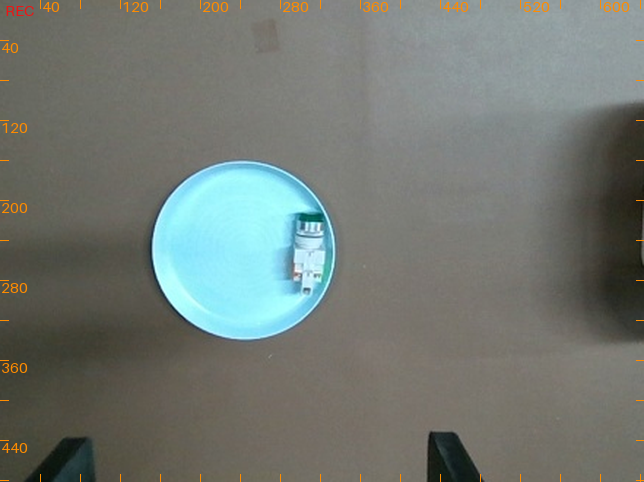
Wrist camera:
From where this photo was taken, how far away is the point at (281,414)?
~24.6 inches
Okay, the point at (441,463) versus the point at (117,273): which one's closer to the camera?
the point at (441,463)
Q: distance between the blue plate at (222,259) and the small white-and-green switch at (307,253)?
~3.7 inches
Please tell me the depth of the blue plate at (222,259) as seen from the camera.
~23.0 inches
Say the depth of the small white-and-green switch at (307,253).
~21.8 inches
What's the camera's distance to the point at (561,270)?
~24.0 inches
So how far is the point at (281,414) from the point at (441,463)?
~20.2 inches
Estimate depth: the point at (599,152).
~23.1 inches
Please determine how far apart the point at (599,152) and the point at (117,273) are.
~20.2 inches
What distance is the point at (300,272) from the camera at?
~21.9 inches
